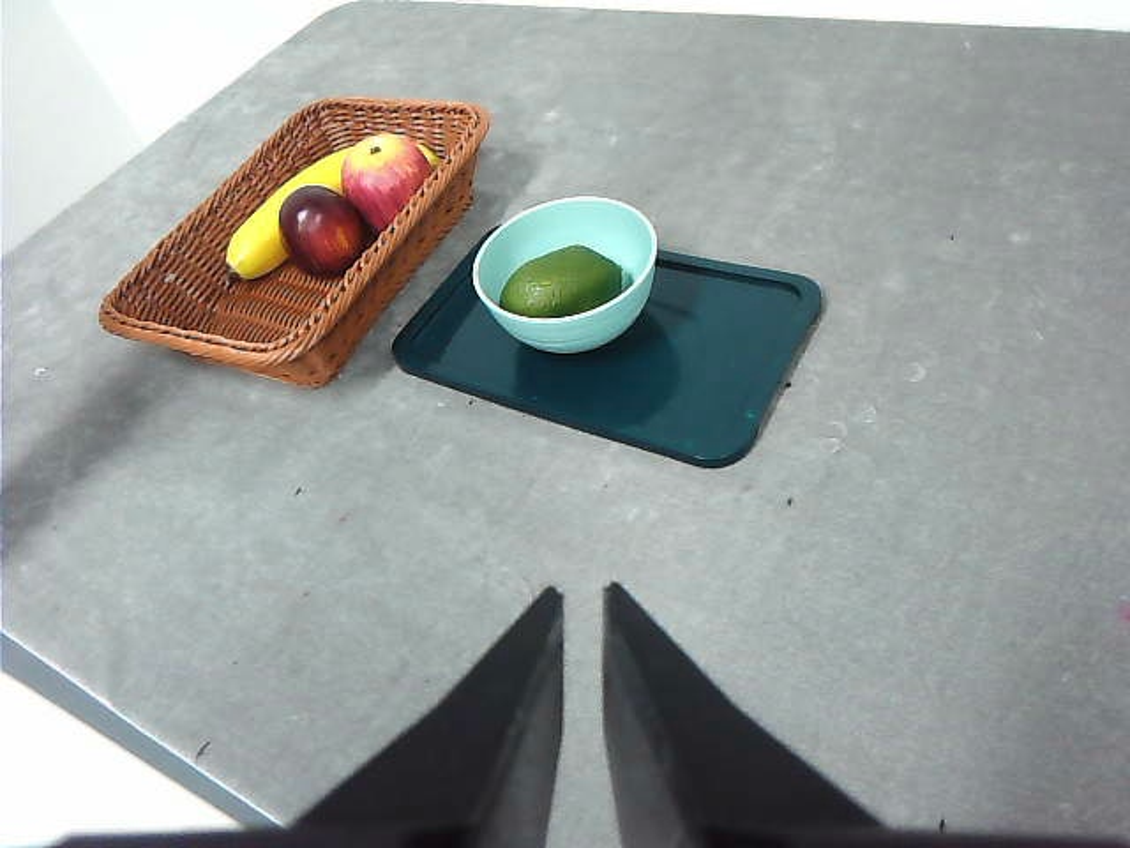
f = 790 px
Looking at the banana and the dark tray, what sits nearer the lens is the dark tray.
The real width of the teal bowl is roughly 0.116 m.
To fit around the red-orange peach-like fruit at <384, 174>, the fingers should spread 0.054 m.
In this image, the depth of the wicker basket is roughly 0.616 m.
